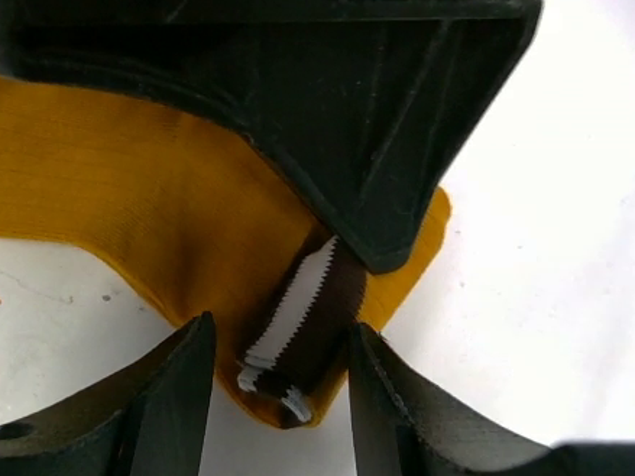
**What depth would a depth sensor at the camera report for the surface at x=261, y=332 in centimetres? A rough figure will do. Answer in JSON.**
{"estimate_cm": 15}

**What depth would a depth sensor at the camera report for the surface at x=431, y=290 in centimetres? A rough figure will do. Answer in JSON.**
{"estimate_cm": 20}

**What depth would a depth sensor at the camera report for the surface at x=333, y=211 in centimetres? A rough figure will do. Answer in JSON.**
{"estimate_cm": 13}

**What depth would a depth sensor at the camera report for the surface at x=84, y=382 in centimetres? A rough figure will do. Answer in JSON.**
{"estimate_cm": 15}

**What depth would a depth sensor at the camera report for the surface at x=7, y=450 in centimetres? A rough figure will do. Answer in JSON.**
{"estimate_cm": 6}

